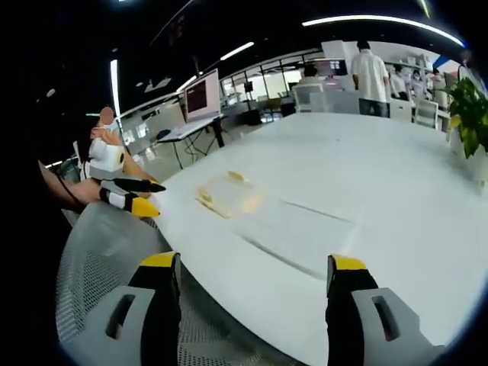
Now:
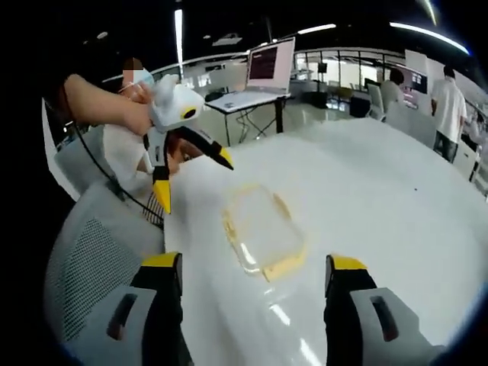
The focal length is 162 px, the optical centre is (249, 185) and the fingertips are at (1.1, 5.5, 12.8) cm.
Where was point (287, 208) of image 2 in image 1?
[240, 175]
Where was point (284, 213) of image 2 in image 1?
[239, 179]
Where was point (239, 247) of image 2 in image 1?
[216, 207]
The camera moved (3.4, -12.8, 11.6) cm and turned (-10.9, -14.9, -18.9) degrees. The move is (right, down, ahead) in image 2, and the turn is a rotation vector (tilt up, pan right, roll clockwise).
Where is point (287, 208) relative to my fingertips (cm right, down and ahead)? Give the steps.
Same point in image 1: (240, 175)
Lens distortion: small
Corrected for the turn = (240, 175) rotated by (10.9, 14.9, 18.9) degrees = (292, 148)
Parallax in y = 148 − 208 = -60 px
Pixels from centre = 148 − 185 = -37 px
Depth = (focal length × move down − pixels from centre × move ahead) ÷ parallax = (162 × (-12.8) − (-37) × 11.6) ÷ (-60) = (-2073.6 − (-429.2)) ÷ (-60) = -1644.4 ÷ (-60) = 27.4 cm
Right of the camera ≈ 6.5 cm
Down from the camera ≈ 4.1 cm
Offset = (right, down, depth) − fingertips = (6.5, 4.1, 27.4) − (1.1, 5.5, 12.8) = (5.4, -1.4, 14.6) cm
Is that point where the fingertips would close? no
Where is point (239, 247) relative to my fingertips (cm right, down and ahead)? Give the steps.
Same point in image 1: (216, 207)
Lens distortion: small
Corrected for the turn = (216, 207) rotated by (10.9, 14.9, 18.9) degrees = (258, 172)
Parallax in y = 172 − 247 = -75 px
Pixels from centre = 172 − 185 = -13 px
Depth = (focal length × move down − pixels from centre × move ahead) ÷ parallax = (162 × (-12.8) − (-13) × 11.6) ÷ (-75) = (-2073.6 − (-150.8)) ÷ (-75) = -1922.8 ÷ (-75) = 25.6 cm
Right of the camera ≈ -1.7 cm
Down from the camera ≈ 10.4 cm
Offset = (right, down, depth) − fingertips = (-1.7, 10.4, 25.6) − (1.1, 5.5, 12.8) = (-2.8, 4.9, 12.8) cm
Is that point where the fingertips would close? no
